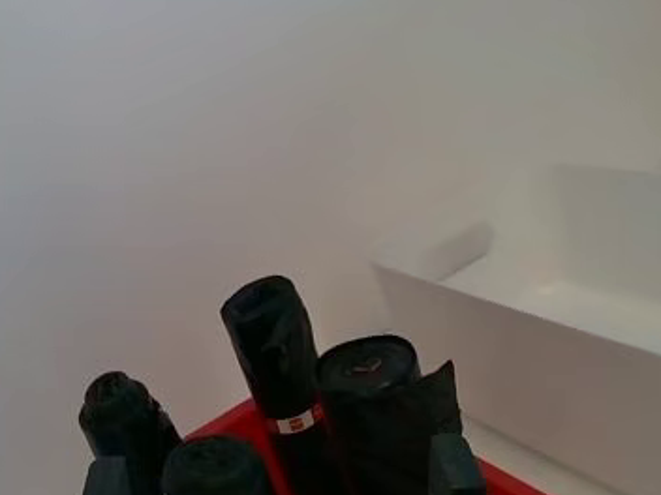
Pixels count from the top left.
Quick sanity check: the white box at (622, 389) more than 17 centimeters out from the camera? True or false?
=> true
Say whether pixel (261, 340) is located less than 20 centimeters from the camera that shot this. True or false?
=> false
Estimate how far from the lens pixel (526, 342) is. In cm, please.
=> 43.0 centimeters
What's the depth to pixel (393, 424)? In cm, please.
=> 31.0 centimeters
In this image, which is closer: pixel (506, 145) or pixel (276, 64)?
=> pixel (276, 64)
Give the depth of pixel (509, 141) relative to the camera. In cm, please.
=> 70.0 centimeters
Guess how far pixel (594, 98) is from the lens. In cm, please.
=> 75.2 centimeters
